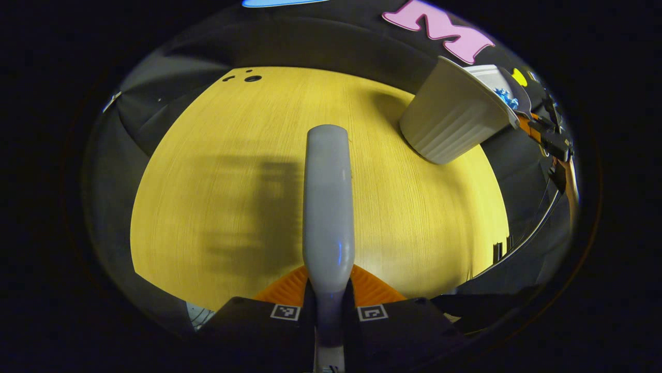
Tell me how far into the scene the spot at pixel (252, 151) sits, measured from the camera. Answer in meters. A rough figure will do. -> about 0.26 meters
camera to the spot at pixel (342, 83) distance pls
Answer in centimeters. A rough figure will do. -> about 43 centimeters
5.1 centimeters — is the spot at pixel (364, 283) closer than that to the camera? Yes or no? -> no
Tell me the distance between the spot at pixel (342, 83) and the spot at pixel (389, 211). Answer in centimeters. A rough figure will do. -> about 47 centimeters
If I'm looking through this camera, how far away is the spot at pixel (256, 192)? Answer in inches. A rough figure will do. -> about 9 inches
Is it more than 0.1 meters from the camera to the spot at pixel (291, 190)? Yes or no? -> yes
